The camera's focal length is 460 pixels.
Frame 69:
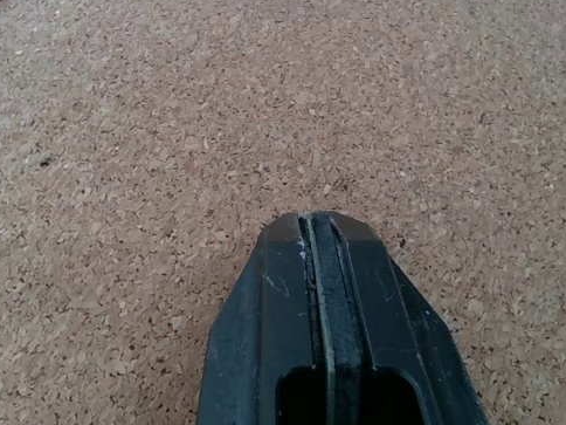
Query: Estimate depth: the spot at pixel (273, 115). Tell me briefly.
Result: 124 mm, roughly.
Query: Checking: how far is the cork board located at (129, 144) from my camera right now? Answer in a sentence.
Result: The depth is 117 mm.
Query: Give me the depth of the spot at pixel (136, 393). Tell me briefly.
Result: Roughly 88 mm.
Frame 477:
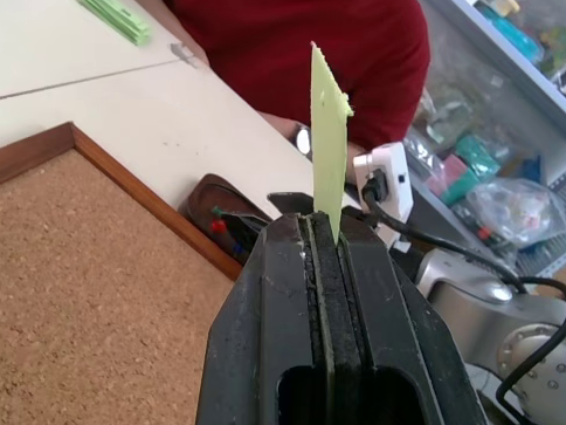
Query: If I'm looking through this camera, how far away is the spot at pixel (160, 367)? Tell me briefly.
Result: Close to 221 mm.
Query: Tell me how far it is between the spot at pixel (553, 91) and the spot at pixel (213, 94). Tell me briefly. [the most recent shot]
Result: Best guess: 1027 mm.
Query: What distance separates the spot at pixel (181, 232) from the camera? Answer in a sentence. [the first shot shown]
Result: It's roughly 105 mm from the lens.
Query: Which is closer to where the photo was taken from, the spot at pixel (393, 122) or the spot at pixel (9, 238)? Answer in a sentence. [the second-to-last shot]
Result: The spot at pixel (9, 238) sits closer.
